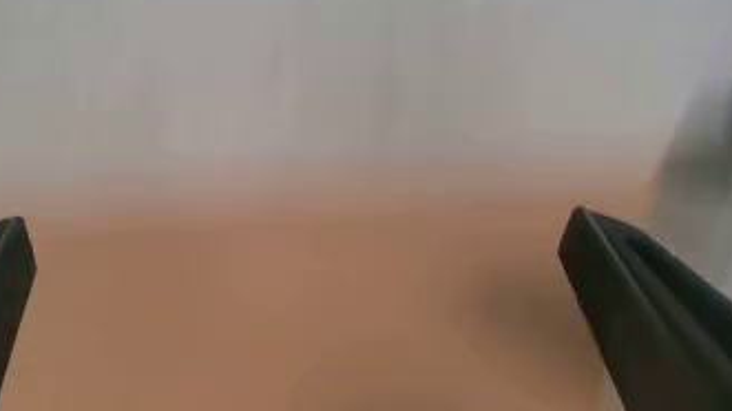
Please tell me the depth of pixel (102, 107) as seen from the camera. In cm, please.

87.8 centimetres

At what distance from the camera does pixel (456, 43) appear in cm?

95.8 centimetres

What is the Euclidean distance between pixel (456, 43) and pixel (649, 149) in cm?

26.0 centimetres

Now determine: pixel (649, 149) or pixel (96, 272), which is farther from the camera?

pixel (649, 149)

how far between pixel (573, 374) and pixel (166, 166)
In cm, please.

48.6 centimetres

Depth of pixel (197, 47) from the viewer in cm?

87.5 centimetres

